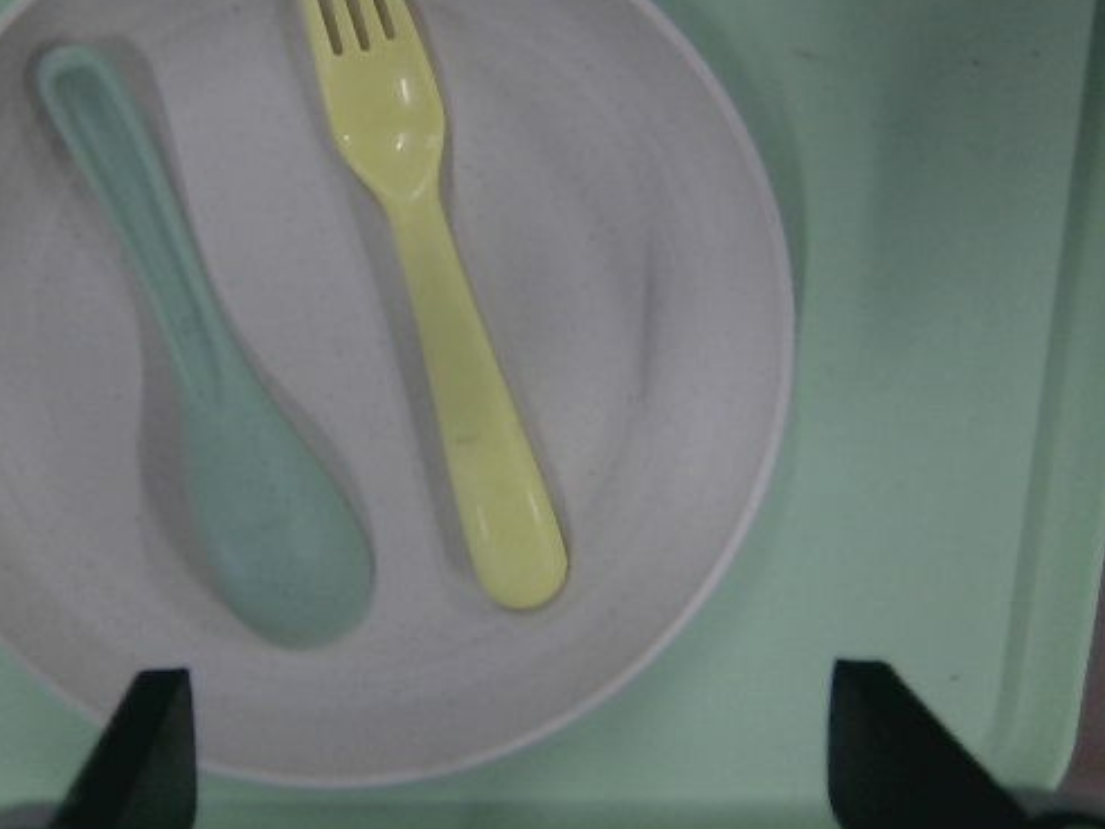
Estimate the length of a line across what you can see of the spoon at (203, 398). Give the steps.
True size ≈ 14.8 cm
Edges: (34, 78), (331, 639)
Size in the image = √((331 − 34)² + (639 − 78)²) = 635 px
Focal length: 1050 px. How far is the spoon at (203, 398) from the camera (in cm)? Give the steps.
Depth = focal length × true size ÷ size in the image = 1050 × 14.8 ÷ 635 = 24.5 cm
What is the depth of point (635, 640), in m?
0.249
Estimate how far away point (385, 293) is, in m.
0.248
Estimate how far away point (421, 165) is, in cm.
23.6
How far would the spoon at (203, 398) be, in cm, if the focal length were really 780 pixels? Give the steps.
Depth = focal length × true size ÷ size in the image = 780 × 14.8 ÷ 635 = 18.2 cm
